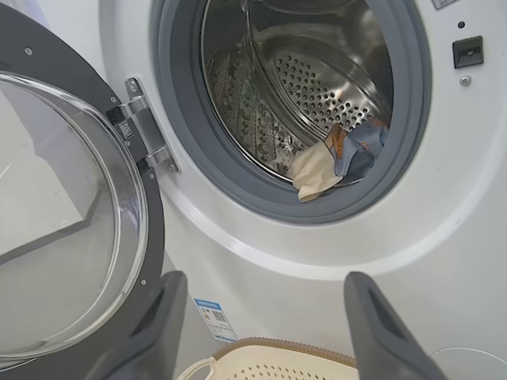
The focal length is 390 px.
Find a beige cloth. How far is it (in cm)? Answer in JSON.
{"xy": [313, 176], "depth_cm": 52.4}
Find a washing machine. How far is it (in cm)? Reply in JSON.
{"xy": [276, 34], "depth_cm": 64.3}
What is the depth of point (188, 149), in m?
0.522
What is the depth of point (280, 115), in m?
0.671
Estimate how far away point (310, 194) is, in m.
0.503
